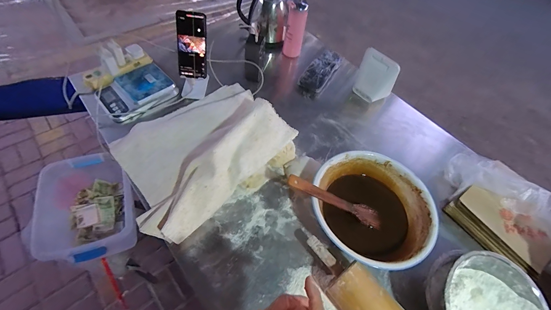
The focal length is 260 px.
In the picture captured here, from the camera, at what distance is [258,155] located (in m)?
0.60

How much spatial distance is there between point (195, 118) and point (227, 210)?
0.27 metres

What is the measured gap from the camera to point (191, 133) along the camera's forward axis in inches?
25.67

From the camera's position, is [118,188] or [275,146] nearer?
[275,146]

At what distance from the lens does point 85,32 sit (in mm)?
2212

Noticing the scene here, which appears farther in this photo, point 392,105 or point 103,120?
point 392,105

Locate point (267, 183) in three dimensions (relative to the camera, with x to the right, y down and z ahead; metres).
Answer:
(-0.020, 0.067, 0.632)

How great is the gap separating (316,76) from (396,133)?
293 millimetres

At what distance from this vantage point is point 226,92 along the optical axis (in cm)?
76.8

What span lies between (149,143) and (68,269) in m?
1.05

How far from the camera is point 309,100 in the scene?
31.85 inches

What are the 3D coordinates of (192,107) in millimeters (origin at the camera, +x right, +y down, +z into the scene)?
(-231, -132, 729)

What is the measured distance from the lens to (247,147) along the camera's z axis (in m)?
0.59

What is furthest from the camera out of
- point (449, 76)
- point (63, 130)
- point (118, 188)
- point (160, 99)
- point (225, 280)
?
point (449, 76)

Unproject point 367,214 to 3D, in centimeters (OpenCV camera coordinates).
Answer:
(19.9, 12.8, 56.9)

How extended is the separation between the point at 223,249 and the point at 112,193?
67.7cm

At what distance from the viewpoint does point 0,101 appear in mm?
1060

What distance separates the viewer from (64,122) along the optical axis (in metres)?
1.68

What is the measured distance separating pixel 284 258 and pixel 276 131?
0.938ft

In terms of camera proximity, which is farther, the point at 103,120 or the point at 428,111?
the point at 428,111

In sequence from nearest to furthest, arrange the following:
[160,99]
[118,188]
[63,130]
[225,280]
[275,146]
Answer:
[225,280], [275,146], [160,99], [118,188], [63,130]

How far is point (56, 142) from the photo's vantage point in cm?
160.5

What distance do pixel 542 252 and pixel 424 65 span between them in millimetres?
2313
